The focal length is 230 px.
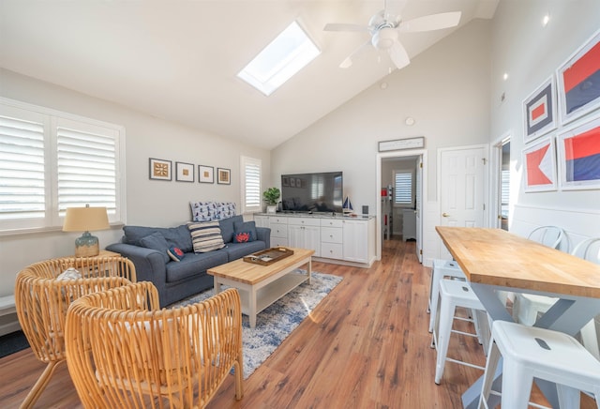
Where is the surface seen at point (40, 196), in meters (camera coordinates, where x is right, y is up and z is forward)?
(-2.48, 0.08, 2.18)

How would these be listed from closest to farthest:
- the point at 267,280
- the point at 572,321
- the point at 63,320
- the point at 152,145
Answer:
1. the point at 572,321
2. the point at 63,320
3. the point at 267,280
4. the point at 152,145

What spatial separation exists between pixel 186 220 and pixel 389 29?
3.58 metres

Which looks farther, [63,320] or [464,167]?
[464,167]

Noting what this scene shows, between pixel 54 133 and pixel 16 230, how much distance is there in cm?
97

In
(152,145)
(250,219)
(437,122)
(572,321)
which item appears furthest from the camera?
(250,219)

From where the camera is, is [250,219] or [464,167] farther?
[250,219]

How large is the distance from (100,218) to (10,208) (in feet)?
2.18

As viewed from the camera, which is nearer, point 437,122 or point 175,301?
point 175,301

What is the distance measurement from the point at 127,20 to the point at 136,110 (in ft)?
4.23

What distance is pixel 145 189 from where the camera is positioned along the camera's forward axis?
309 centimetres

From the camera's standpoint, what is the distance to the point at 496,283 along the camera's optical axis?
89 centimetres

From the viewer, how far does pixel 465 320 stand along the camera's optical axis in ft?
7.24

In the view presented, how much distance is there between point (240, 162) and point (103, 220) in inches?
105

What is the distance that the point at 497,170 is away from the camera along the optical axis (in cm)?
333

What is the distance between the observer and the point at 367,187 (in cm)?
432

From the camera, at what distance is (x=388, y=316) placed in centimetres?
232

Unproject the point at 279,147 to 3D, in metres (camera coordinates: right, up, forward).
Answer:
(-0.46, 1.31, 5.25)

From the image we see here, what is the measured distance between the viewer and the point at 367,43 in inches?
94.6

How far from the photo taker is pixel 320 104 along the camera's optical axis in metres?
4.24

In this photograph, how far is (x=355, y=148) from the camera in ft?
14.6

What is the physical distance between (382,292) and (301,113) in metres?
3.33

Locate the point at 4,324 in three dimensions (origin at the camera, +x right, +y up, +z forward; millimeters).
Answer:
(-2573, -1040, 1980)
